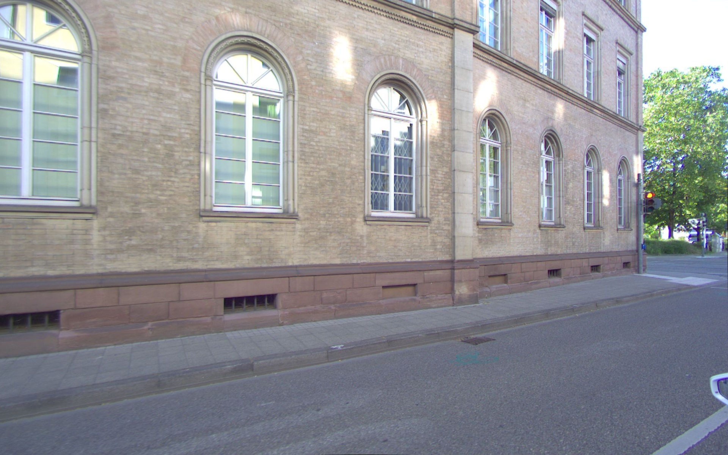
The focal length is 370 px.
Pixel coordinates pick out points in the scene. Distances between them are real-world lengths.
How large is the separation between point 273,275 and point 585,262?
37.0ft

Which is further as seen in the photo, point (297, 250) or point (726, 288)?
point (726, 288)

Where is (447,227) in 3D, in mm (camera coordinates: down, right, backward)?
(-52, 1756, -8165)

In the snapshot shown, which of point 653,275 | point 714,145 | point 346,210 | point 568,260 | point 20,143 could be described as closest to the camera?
point 20,143

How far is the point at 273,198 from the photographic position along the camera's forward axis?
698 centimetres

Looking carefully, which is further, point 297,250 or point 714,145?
point 714,145

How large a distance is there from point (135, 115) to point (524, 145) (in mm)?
9450

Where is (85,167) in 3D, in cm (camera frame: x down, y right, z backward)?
(-82, -382, -506)

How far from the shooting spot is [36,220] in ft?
15.7

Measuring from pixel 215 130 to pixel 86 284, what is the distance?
3.02 m

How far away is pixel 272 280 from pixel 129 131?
2.96 m

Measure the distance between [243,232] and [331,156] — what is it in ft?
6.69

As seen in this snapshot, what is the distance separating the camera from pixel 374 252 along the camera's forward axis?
727cm

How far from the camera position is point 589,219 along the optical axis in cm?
1376

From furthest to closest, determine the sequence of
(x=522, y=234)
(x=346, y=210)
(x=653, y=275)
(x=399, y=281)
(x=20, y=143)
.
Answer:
(x=653, y=275) → (x=522, y=234) → (x=399, y=281) → (x=346, y=210) → (x=20, y=143)

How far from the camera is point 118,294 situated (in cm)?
513

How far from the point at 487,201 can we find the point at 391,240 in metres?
3.97

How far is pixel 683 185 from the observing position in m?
34.9

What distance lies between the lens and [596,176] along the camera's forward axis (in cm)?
1371

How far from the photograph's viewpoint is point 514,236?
1029 centimetres

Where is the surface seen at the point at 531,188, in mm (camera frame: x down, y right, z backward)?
(-1152, 4774, -10799)

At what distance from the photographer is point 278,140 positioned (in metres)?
6.60

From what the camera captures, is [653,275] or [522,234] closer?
[522,234]
